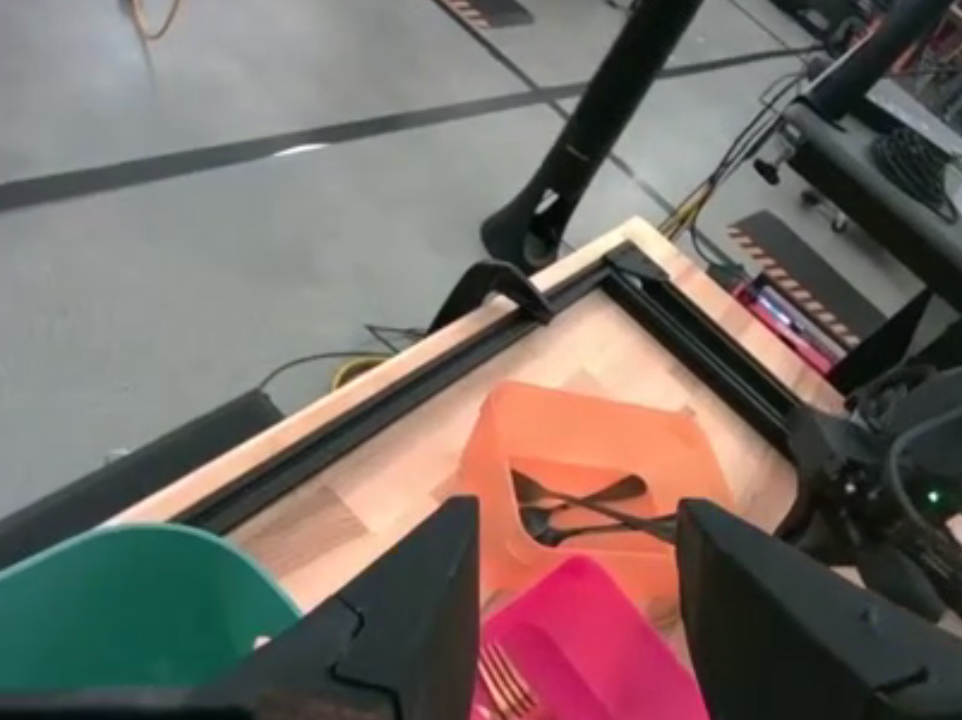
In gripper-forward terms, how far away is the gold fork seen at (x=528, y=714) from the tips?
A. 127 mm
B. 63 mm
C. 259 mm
C
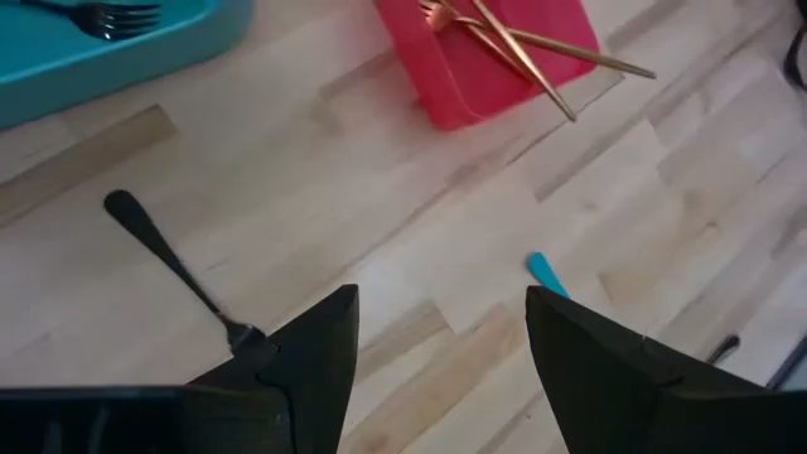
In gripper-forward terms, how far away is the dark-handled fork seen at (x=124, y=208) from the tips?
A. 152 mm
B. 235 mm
A
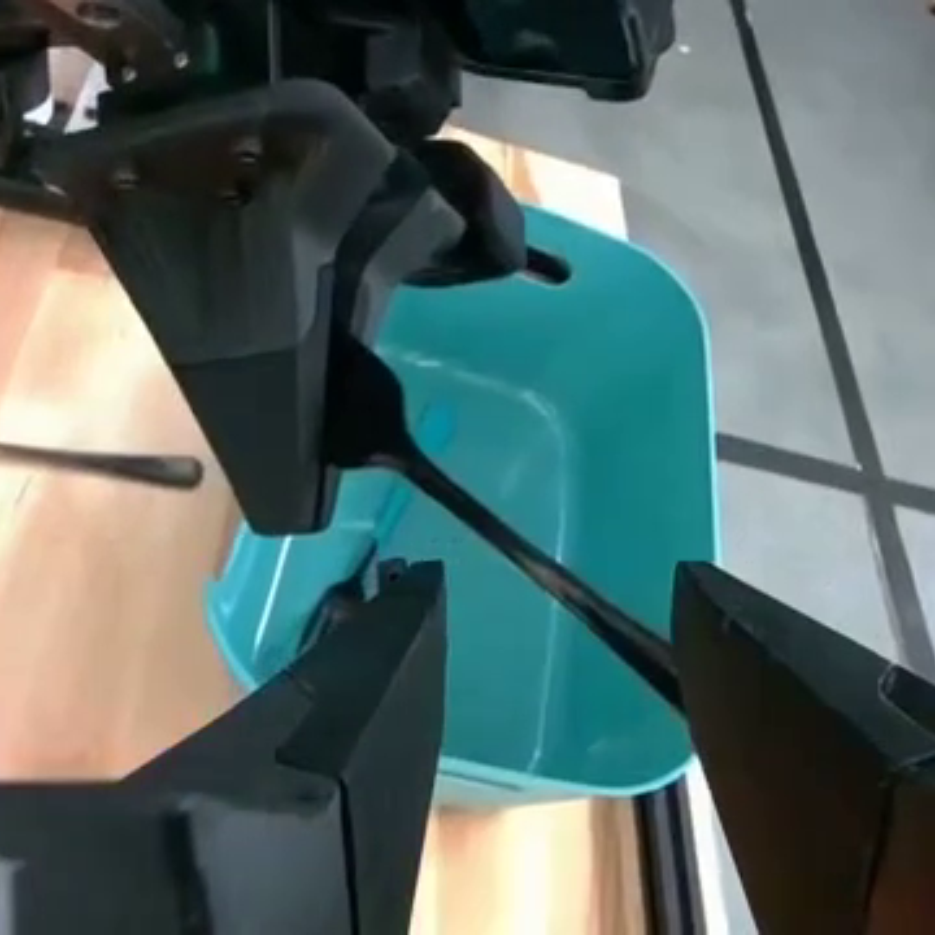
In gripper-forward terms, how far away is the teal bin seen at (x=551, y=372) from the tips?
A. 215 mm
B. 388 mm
B
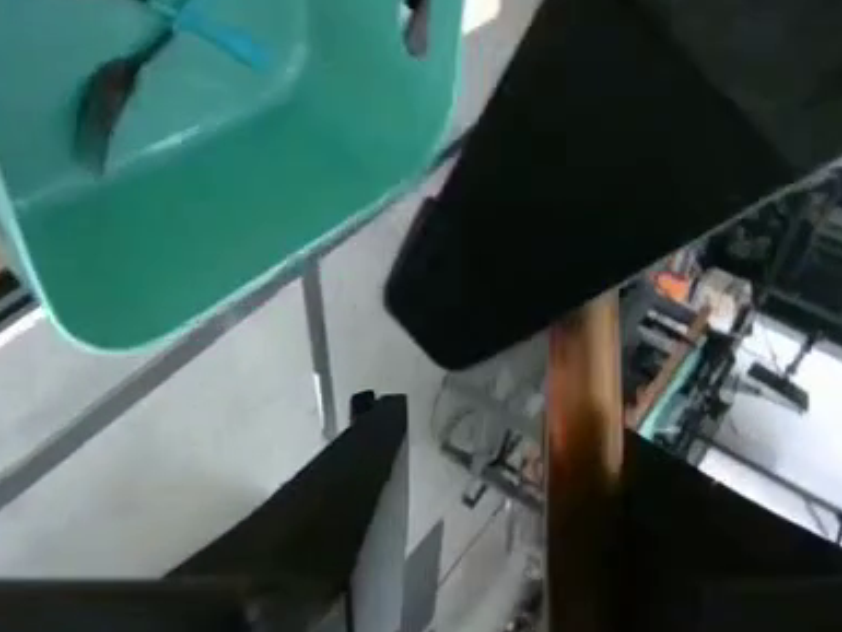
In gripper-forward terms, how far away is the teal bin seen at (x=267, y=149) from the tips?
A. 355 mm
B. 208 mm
A
